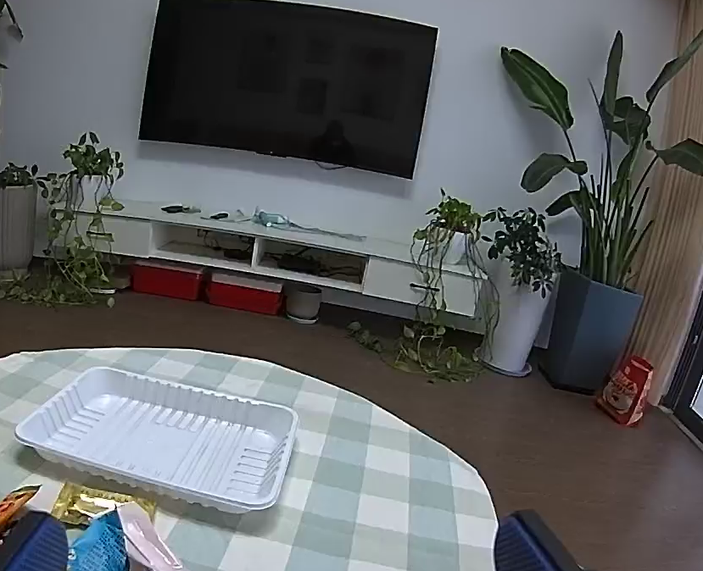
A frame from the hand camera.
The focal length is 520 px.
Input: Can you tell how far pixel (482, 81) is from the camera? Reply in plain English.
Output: The picture puts pixel (482, 81) at a depth of 2.47 m.
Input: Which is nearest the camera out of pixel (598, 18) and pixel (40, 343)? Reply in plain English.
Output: Of pixel (40, 343) and pixel (598, 18), the one nearer the lens is pixel (40, 343).
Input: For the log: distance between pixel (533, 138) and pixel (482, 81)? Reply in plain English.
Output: Going straight from pixel (533, 138) to pixel (482, 81) covers 0.39 m.
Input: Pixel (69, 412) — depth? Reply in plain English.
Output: Relative to the camera, pixel (69, 412) sits at a depth of 0.53 m.
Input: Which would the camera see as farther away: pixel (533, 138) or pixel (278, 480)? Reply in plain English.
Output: In this photo, of pixel (533, 138) and pixel (278, 480), the more distant one is pixel (533, 138).
